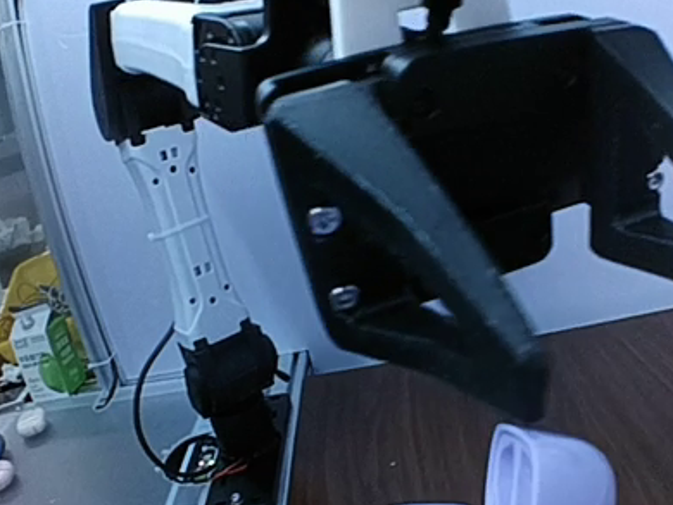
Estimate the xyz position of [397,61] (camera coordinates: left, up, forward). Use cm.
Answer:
(-1.3, 4.5, 13.3)

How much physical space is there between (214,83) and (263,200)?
1.511 ft

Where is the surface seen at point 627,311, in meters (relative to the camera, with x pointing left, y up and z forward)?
(-0.397, -0.076, 0.731)

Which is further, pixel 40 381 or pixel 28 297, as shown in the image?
pixel 28 297

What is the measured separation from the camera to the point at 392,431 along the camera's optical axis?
0.585m

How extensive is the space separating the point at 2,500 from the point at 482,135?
696 mm

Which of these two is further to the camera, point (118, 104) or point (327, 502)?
point (327, 502)

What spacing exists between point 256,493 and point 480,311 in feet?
1.607

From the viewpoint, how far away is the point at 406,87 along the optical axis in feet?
0.430

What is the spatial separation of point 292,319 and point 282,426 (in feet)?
0.620

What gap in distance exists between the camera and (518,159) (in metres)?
0.152

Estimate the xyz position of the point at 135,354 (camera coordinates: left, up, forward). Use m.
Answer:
(0.290, -0.139, 0.797)

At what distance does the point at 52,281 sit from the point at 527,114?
115.3 cm

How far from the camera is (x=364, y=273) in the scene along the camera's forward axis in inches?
5.37

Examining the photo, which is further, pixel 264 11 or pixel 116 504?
pixel 116 504

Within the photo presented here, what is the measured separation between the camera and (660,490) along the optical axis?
405 millimetres

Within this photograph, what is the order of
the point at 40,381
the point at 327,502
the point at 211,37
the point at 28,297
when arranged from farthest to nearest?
the point at 28,297 → the point at 40,381 → the point at 327,502 → the point at 211,37

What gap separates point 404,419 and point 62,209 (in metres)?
0.521

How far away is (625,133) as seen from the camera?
5.43 inches

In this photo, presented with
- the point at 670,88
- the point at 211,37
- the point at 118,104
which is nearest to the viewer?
the point at 670,88

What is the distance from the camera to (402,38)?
15.2cm

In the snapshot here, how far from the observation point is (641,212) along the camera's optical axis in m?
0.148

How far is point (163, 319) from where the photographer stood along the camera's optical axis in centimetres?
78.1
